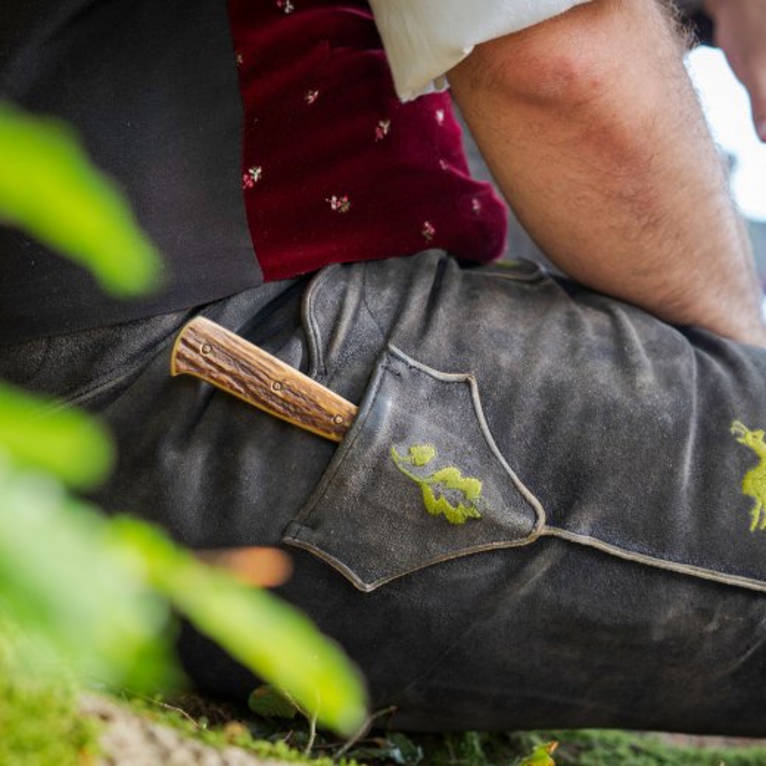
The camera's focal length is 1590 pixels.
How long does the blurred green leaf at x=254, y=629 measure from end to end? (Unit: meters) A rough figure will do. Just the number.
0.08

Depth estimate for the green oak leaf embroidery at x=441, y=483, please. (Unit: meters) A rough figure will do. Just the number.
0.82

Can I get the width of the leather pocket flap? (Unit: meters) A rough figure will do. Just the number.
0.11

